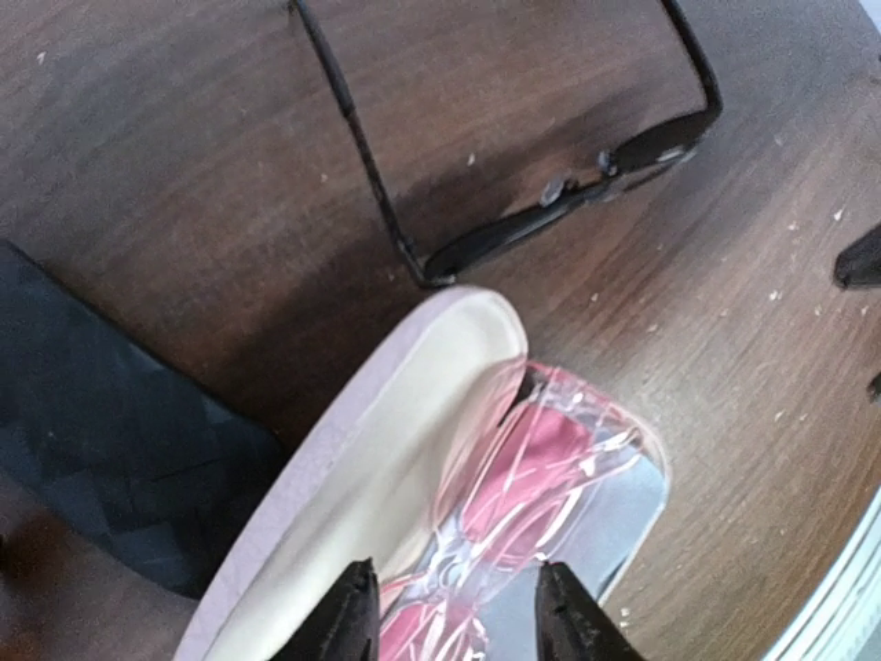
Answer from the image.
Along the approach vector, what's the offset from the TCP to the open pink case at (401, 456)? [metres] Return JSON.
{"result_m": 0.037}

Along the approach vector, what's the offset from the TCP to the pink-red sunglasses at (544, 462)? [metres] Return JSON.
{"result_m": 0.049}

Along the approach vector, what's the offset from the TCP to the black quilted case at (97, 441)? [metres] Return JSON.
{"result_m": 0.016}

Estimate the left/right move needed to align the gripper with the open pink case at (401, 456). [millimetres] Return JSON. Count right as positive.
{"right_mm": -15}

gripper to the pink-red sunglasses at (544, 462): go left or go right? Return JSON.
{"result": "right"}

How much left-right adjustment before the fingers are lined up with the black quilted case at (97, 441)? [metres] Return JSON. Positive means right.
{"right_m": -0.099}

